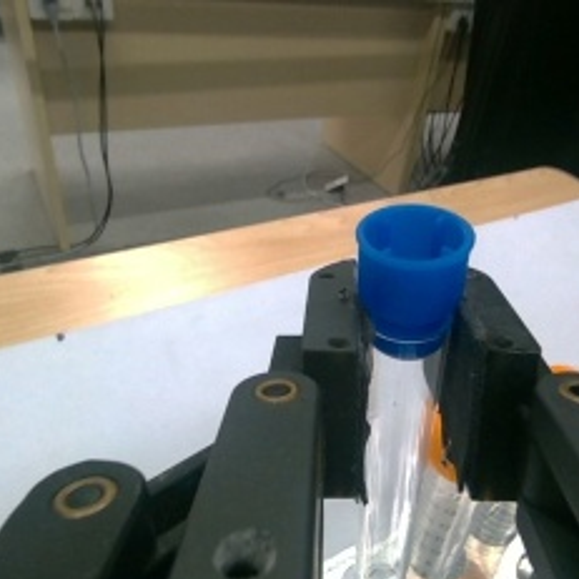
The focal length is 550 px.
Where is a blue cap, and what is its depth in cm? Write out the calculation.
Position in the image: (417, 239)
Edges: (414, 206), (414, 357)
Size in the image = 357 - 206 = 151 px
Real size: about 2.6 cm
Depth = focal length * real size / size in the image = 550 * 2.6 / 151 = 9.5 cm
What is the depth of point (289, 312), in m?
0.356
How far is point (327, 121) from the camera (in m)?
2.283
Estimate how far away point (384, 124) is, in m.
1.939
